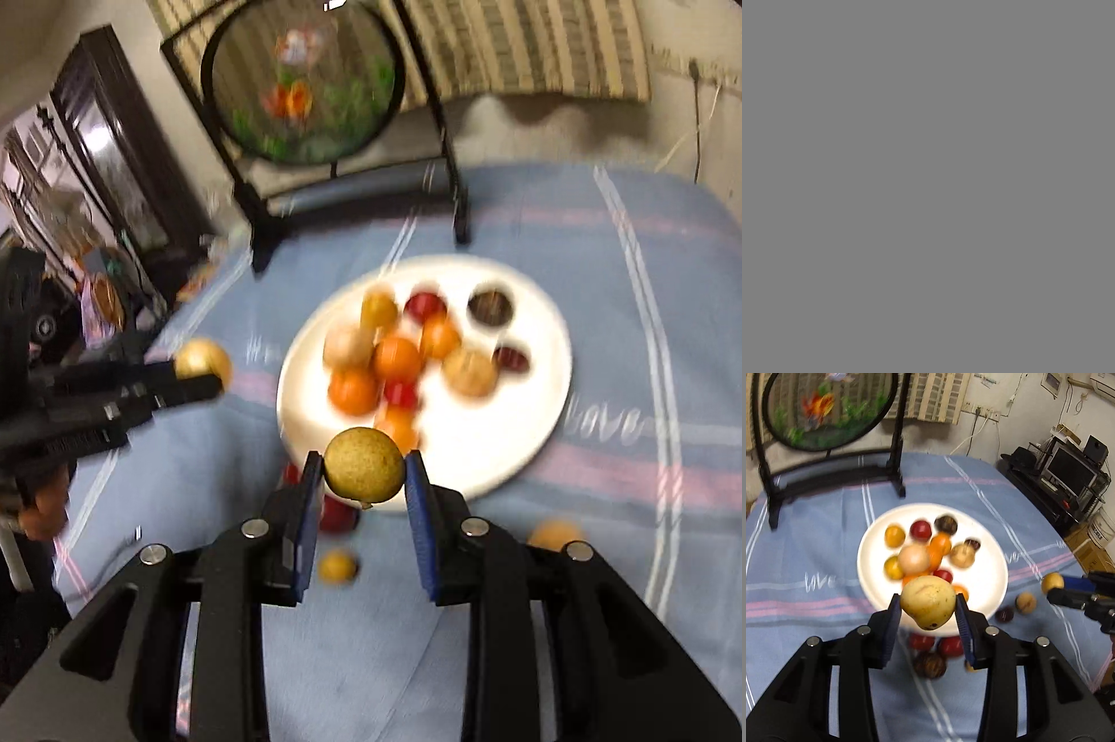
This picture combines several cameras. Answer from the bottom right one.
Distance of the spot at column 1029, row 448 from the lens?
107.9 centimeters
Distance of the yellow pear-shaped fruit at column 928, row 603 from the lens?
10.2 centimeters
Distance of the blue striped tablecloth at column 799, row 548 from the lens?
26.2 centimeters
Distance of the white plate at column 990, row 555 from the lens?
32.5 centimeters
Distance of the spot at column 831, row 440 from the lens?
27.2 centimeters
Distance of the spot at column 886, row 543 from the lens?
28.9 centimeters
